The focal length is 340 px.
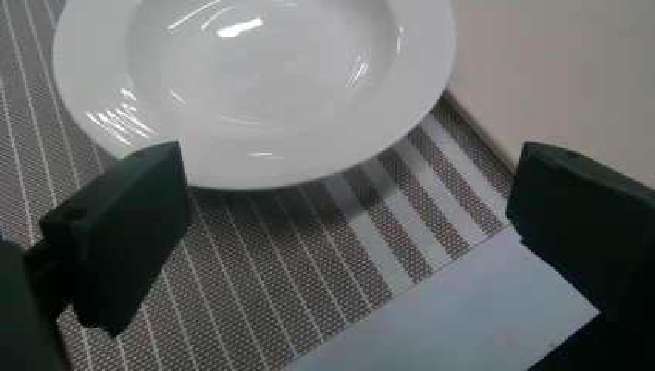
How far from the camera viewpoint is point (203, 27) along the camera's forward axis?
217 mm

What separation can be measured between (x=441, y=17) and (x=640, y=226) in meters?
0.163

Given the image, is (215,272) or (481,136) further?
(481,136)

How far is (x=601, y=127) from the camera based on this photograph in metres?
0.196

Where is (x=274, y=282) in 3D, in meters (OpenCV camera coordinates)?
(-0.025, 0.044, 0.154)

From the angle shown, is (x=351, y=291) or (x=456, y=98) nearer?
(x=351, y=291)

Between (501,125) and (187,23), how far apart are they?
20.5cm

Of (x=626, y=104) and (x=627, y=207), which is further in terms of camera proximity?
(x=626, y=104)

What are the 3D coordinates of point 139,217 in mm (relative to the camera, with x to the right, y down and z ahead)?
(-39, 6, 69)

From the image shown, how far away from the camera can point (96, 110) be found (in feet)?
0.505

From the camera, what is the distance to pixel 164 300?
0.149 m

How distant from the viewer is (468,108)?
0.192m

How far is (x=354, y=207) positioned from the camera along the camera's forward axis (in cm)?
17.2

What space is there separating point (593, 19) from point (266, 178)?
258 millimetres

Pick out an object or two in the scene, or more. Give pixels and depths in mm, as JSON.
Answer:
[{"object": "plate", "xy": [255, 85], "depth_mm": 198}]

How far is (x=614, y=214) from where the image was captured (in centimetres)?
6.4

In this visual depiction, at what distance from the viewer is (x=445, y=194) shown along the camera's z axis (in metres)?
0.177

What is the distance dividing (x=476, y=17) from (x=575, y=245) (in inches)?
8.40
